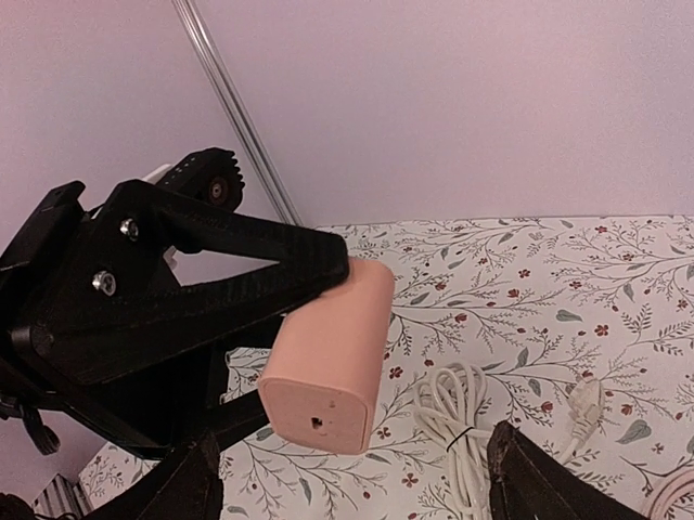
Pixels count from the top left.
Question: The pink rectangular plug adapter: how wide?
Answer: Around 0.026 m across.

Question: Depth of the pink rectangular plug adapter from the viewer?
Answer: About 0.076 m.

